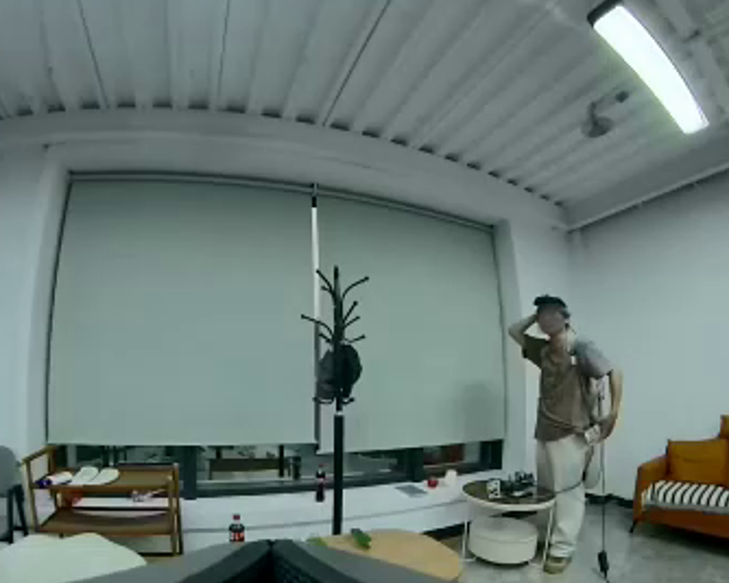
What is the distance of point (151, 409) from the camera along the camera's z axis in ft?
5.042

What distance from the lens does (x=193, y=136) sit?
1824 millimetres

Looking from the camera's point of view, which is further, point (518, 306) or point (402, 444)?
point (518, 306)

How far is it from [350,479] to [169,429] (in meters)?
1.308

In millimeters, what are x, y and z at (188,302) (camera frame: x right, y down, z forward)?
(-1041, 31, 1808)

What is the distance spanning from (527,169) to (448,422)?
7.102 feet

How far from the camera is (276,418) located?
1.855 metres

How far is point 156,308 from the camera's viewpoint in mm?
1708

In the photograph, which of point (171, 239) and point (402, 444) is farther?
point (402, 444)

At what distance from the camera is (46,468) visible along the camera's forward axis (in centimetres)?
113.5

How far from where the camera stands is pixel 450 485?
212.3 cm

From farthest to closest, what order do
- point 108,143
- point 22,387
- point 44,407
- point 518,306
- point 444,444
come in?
point 518,306 > point 444,444 > point 108,143 > point 44,407 > point 22,387

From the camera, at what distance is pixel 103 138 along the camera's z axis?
162.6cm

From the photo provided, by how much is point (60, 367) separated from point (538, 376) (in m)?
3.452

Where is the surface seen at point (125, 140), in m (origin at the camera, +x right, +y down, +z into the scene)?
(-1.388, -1.026, 1.693)

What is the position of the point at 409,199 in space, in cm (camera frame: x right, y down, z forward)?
(36.1, -72.3, 272.4)

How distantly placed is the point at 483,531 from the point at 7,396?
2.905 m

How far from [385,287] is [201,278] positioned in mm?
1257

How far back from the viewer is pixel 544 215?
3.152 metres

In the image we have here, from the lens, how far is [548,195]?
10.395ft

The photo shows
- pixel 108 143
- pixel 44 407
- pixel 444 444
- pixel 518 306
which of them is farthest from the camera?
pixel 518 306

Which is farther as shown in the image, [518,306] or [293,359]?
[518,306]

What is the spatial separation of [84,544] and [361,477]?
5.996 ft
